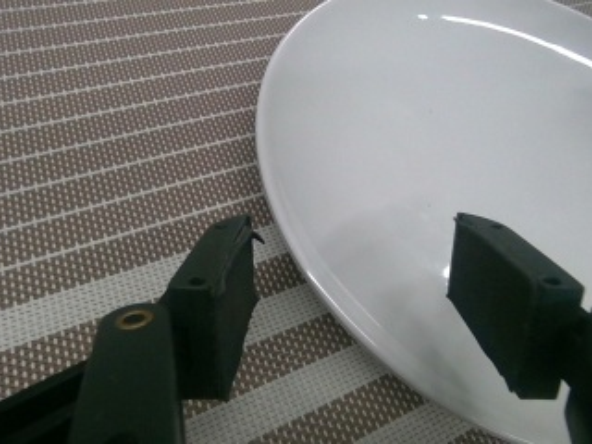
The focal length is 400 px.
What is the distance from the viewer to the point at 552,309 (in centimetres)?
6.6

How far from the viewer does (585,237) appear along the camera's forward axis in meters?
0.136

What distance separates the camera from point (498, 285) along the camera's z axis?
0.075m

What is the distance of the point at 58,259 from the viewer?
0.391 ft

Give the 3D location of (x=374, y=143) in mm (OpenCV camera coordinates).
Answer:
(28, -28, 140)

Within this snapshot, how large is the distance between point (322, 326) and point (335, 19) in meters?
0.121

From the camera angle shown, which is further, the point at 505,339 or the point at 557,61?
the point at 557,61

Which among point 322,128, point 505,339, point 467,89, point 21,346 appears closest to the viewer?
point 505,339

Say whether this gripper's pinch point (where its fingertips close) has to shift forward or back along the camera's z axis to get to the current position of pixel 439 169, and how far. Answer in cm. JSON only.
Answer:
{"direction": "forward", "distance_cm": 2.9}

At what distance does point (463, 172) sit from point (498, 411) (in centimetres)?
8.6

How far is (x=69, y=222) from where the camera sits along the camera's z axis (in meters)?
0.125

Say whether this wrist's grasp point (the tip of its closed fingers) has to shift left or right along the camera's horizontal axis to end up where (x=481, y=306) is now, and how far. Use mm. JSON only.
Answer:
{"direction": "right", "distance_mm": 23}

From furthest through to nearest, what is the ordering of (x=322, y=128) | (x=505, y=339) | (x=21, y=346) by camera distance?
1. (x=322, y=128)
2. (x=21, y=346)
3. (x=505, y=339)

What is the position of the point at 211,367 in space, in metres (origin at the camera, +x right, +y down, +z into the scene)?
(-0.014, 0.025, 0.069)

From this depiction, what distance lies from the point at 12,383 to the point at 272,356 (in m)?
0.064

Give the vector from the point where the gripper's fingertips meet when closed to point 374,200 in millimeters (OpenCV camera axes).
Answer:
(10, -14, 11)

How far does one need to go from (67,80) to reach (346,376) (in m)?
0.144

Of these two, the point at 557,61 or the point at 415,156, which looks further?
the point at 557,61

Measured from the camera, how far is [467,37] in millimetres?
177

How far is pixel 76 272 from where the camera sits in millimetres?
118

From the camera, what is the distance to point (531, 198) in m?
0.144

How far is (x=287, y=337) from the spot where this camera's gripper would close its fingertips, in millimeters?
31

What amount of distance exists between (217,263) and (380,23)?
0.140 metres

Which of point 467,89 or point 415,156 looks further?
point 467,89

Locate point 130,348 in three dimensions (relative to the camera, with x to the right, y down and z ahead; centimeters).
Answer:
(-2.4, 1.9, 6.0)

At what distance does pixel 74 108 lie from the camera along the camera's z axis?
14.6cm

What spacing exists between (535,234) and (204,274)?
4.55 inches
